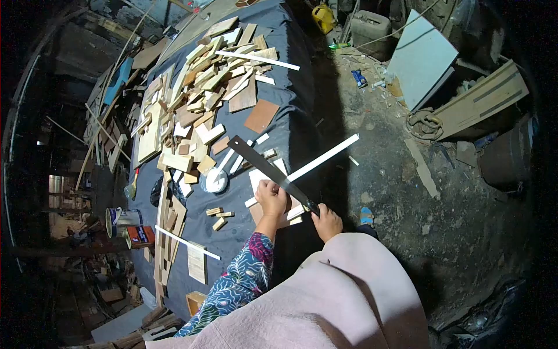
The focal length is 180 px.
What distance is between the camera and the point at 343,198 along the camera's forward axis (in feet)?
3.720

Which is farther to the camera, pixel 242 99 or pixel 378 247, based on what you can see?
pixel 242 99

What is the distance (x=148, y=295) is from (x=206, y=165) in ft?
8.471

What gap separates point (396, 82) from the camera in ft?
3.093

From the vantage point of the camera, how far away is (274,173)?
1.505 ft

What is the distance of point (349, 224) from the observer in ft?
3.553

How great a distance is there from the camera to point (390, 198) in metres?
1.006

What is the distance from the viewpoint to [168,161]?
0.700 meters

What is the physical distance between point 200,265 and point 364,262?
581 mm

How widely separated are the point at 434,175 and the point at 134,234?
187.7 centimetres

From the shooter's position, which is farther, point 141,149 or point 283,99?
point 141,149

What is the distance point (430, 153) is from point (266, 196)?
123.8 cm

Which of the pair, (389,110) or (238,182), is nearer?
(238,182)

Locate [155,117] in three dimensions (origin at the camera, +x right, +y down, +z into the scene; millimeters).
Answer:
(-685, -345, 839)

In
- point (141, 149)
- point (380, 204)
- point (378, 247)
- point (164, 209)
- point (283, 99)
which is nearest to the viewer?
point (378, 247)

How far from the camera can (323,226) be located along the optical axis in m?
0.456

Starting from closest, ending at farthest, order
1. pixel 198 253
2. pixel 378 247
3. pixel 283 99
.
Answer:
pixel 378 247
pixel 283 99
pixel 198 253

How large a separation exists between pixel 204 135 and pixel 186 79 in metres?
0.374

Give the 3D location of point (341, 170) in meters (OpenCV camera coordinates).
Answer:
(0.465, -0.038, 1.136)

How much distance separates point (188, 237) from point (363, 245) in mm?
643

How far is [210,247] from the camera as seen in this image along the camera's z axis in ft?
1.959

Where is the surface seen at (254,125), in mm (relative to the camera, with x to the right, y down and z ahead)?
(-59, -167, 574)

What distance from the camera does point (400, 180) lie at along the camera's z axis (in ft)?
3.223
